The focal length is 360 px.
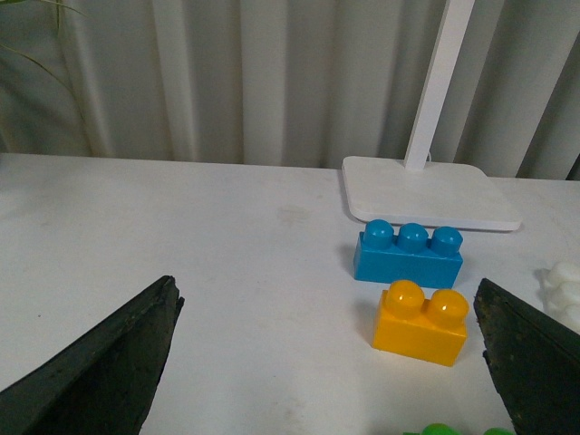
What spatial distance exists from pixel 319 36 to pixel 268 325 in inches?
17.21

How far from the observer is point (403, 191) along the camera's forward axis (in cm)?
49.9

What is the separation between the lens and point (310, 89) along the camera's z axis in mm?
582

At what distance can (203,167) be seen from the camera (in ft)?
1.895

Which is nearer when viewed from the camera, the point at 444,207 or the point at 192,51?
the point at 444,207

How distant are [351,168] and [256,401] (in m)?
0.387

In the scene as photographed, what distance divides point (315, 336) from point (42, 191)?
0.420 m

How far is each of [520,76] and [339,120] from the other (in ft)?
0.930

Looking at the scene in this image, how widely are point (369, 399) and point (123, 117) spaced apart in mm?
565

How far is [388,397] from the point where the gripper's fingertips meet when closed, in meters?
0.203

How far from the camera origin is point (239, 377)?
0.883 feet

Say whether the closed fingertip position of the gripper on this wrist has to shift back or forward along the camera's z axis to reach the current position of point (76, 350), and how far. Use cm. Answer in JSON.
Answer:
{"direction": "back", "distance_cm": 3.3}

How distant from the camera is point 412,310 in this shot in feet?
0.880

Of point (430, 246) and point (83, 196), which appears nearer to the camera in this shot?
point (430, 246)

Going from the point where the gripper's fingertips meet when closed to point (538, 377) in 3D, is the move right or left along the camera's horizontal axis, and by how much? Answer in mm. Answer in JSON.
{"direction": "right", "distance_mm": 44}

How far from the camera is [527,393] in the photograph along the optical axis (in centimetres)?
8.0

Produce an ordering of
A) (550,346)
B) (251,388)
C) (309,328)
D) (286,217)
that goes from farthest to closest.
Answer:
(286,217), (309,328), (251,388), (550,346)

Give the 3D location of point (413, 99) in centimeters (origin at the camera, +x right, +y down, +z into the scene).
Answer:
(20.2, -20.2, 58.8)

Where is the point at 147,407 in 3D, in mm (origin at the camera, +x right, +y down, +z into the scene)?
(-34, 44, 85)

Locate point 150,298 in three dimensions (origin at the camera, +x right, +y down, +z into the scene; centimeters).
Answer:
(-3.3, 1.8, 8.5)

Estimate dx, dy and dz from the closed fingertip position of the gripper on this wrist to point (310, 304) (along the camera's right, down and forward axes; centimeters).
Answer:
(0.9, 5.7, 23.5)

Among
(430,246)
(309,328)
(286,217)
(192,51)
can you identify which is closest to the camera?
(309,328)

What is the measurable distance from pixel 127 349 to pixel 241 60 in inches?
22.22

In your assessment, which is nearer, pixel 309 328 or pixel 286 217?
pixel 309 328

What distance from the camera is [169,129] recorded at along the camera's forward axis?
61.5 centimetres

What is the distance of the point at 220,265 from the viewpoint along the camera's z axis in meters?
0.375

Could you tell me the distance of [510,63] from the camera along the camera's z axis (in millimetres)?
555
